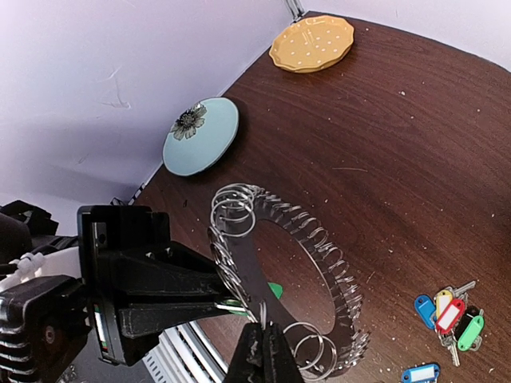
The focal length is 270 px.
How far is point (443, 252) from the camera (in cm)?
29.1
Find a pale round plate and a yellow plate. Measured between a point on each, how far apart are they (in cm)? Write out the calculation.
Pale round plate: at (203, 132), depth ~ 57.0 cm
Yellow plate: at (314, 43), depth ~ 53.5 cm
Gap in the image plane ~ 31.6 cm
Depth gap = 57.0 - 53.5 = 3.5 cm
Straight-line distance = sqrt(gap in the image plane**2 + depth gap**2) = sqrt(31.6**2 + 3.5**2) = 31.8 cm
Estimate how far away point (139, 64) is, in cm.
51.0
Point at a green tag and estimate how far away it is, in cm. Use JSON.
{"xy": [476, 325], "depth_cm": 22.8}
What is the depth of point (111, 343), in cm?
12.3
